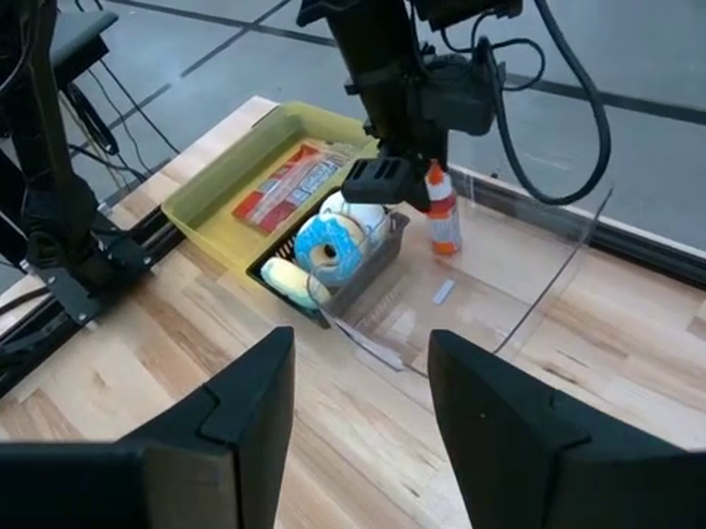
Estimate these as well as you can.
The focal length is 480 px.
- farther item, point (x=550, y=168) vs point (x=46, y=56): point (x=550, y=168)
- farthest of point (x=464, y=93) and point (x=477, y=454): point (x=464, y=93)
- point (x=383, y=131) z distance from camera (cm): 41.2
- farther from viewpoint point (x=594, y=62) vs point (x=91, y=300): point (x=594, y=62)
